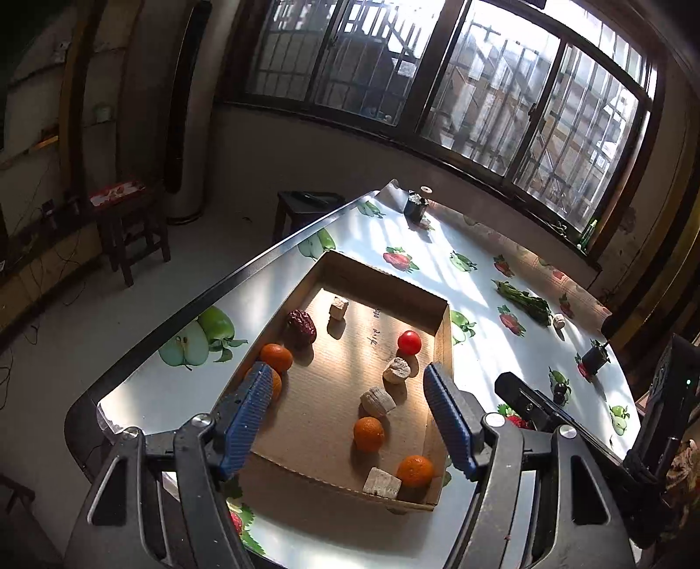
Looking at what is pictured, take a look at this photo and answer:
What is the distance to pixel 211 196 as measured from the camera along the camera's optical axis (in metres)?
1.833

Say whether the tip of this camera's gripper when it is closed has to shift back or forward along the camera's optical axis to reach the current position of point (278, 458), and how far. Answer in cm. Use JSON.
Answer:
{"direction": "forward", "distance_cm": 7.0}

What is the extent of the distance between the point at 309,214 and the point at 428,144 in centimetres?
77.3

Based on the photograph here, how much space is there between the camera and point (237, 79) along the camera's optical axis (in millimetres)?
1339

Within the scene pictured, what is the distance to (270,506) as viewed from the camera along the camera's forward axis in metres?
0.164

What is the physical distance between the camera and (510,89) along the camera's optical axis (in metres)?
0.906

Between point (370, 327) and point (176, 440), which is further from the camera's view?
point (370, 327)

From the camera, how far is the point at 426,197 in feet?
2.192

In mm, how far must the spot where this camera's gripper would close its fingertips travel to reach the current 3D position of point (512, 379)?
116

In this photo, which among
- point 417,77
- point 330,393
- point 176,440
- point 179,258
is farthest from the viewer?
point 179,258

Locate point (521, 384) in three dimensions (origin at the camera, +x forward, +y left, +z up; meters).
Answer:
(0.143, -0.114, -0.059)

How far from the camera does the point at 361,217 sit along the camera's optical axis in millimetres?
591

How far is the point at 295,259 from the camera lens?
1.276 feet

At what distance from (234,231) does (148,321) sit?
0.922m

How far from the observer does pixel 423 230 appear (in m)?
0.679

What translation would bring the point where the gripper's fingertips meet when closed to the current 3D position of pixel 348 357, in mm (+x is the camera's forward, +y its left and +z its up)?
(175, 1, -38)

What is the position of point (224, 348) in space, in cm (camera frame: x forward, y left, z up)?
(26.2, 13.3, -5.7)

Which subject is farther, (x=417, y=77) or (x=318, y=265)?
(x=417, y=77)

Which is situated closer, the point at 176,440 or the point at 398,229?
the point at 176,440

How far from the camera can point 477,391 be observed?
319 millimetres

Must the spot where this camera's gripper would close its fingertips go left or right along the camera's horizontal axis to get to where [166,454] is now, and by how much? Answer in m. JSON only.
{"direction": "left", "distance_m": 0.058}

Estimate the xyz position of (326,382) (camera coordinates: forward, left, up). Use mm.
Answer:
(273, 23, -92)

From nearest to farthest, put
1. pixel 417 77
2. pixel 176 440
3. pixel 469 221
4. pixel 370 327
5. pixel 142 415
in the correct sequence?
pixel 176 440 < pixel 142 415 < pixel 370 327 < pixel 469 221 < pixel 417 77

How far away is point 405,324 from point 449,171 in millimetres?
1131

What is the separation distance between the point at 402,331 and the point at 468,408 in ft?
0.922

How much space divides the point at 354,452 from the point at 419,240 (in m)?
0.506

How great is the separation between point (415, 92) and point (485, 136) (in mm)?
448
